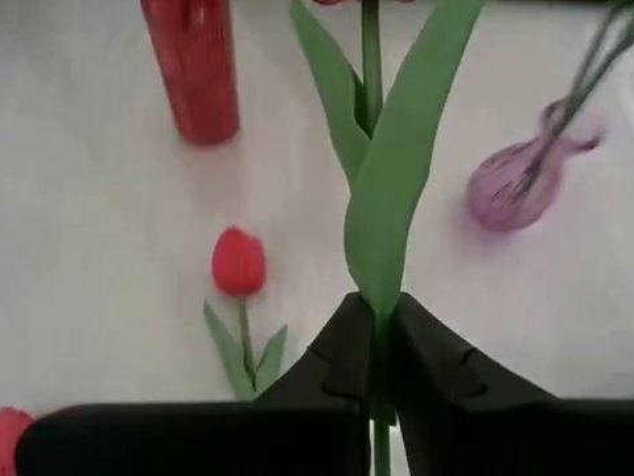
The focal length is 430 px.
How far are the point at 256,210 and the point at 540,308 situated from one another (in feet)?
0.76

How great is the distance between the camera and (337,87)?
0.451 ft

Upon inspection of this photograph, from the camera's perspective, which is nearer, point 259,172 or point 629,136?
point 259,172

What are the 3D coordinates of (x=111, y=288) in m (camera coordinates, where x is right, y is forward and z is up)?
(-0.139, 0.294, -0.034)

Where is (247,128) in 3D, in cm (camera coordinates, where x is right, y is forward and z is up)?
(-5.8, 36.1, 9.1)

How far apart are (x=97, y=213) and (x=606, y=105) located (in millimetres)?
483

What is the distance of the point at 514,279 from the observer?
32.7 cm

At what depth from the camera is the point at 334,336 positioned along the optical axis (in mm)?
78

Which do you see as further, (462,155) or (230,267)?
(462,155)

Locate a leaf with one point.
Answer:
(373, 298)

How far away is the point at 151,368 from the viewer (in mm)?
275

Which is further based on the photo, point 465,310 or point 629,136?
point 629,136

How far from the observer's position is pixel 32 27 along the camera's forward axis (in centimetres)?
38.2

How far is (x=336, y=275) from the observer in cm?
31.4

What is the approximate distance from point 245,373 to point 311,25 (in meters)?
0.21

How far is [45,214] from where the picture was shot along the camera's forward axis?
1.021ft

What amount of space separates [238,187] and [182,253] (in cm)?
6.7

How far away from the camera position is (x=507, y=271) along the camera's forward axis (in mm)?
330
